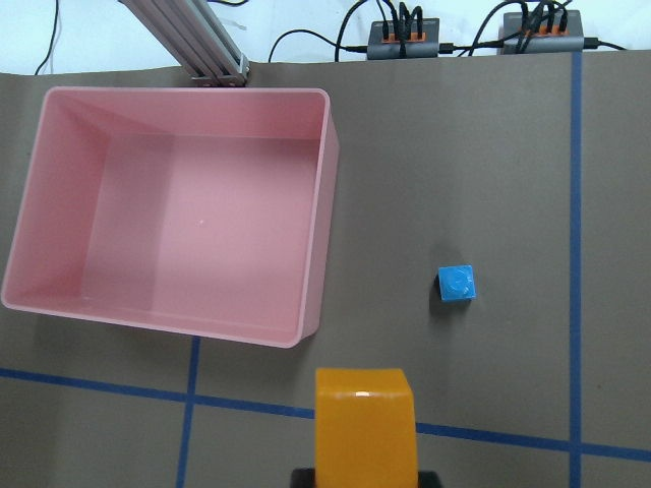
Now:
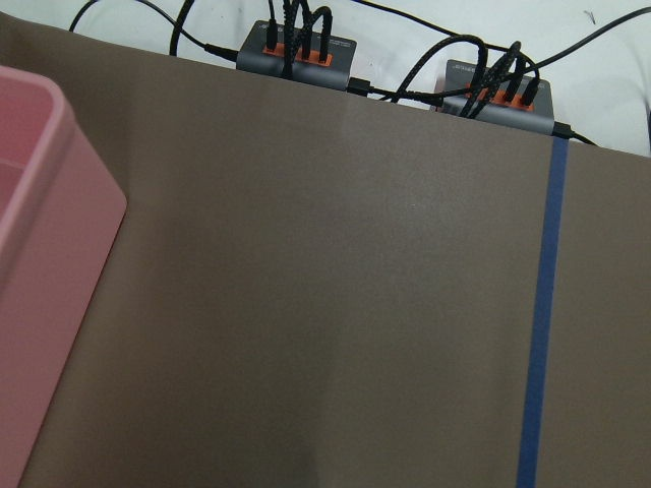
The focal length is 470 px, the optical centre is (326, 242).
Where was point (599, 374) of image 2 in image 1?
[613, 181]
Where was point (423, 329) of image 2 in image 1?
[507, 176]
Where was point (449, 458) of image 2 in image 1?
[530, 236]
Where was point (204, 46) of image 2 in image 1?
[345, 48]
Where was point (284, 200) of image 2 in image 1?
[418, 125]
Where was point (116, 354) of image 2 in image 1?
[351, 216]
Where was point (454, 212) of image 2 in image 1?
[515, 111]
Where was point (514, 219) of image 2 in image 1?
[552, 106]
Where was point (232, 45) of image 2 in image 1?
[360, 42]
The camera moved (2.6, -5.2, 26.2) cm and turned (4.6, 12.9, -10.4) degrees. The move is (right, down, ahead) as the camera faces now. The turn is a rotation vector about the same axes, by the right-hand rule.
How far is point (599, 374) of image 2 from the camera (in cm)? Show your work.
Same point in image 1: (613, 181)
Lens distortion: small
Without the rotation = (613, 181) rotated by (-4.6, -12.9, 10.4) degrees = (485, 261)
Disparity in x = 485 - 599 = -114 px
Pixels from centre = 485 - 326 = 159 px
Depth = (focal length * move right - pixels from centre * move ahead) / disparity = (470 * 2.6 - 159 * 26.2) / (-114) = (1222 - 4165.8) / (-114) = -2943.8 / (-114) = 25.8 cm
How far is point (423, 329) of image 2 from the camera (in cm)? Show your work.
Same point in image 1: (507, 176)
Lens distortion: small
Without the rotation = (507, 176) rotated by (-4.6, -12.9, 10.4) degrees = (398, 239)
Disparity in y = 239 - 329 = -90 px
Pixels from centre = 239 - 242 = -3 px
Depth = (focal length * move down - pixels from centre * move ahead) / disparity = (470 * (-5.2) - (-3) * 26.2) / (-90) = (-2444 - (-78.6)) / (-90) = -2365.4 / (-90) = 26.3 cm
